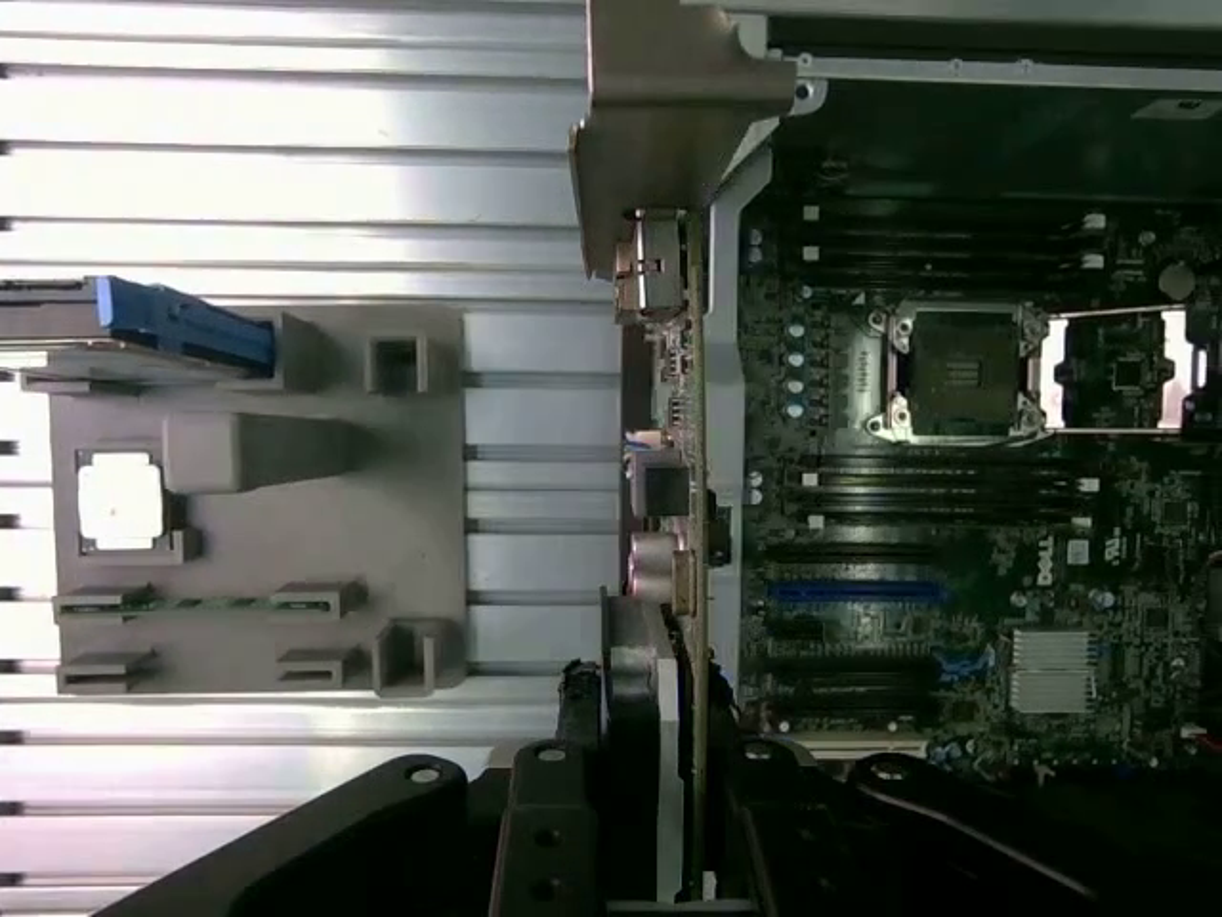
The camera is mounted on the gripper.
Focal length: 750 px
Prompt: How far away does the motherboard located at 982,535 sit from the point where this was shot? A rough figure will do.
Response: Depth: 16 in.

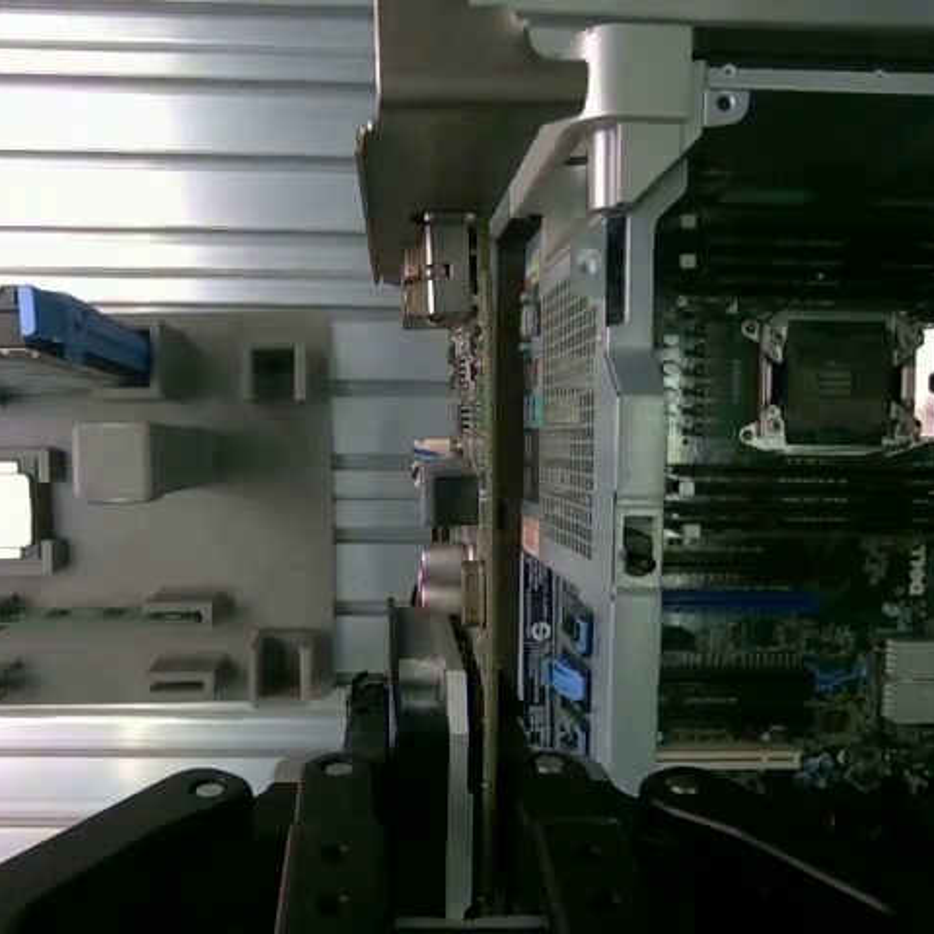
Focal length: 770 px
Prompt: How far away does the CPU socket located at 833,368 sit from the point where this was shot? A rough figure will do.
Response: Depth: 16 in.

